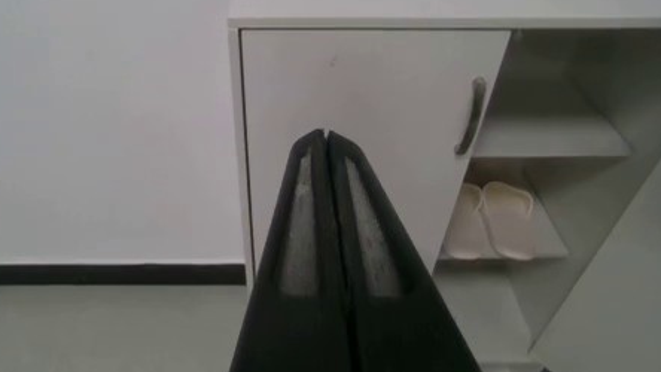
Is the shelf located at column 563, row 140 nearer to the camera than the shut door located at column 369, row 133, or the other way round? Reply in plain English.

Pretty sure it's the shut door.

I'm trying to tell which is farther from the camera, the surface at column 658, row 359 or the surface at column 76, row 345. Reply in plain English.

The surface at column 76, row 345 is the farther one.

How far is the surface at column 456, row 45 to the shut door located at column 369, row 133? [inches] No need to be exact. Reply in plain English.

That's roughly 5 in.

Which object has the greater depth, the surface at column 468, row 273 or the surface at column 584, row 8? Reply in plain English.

It would be the surface at column 468, row 273.

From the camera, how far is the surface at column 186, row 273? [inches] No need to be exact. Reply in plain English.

The surface at column 186, row 273 sits about 44 in away.

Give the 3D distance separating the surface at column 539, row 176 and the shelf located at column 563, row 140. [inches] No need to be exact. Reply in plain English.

Around 9 in, point to point.

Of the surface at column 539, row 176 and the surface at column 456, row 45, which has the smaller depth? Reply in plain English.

Looks like the surface at column 456, row 45.

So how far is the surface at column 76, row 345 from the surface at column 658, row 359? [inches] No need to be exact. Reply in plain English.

I'd say 42 in.

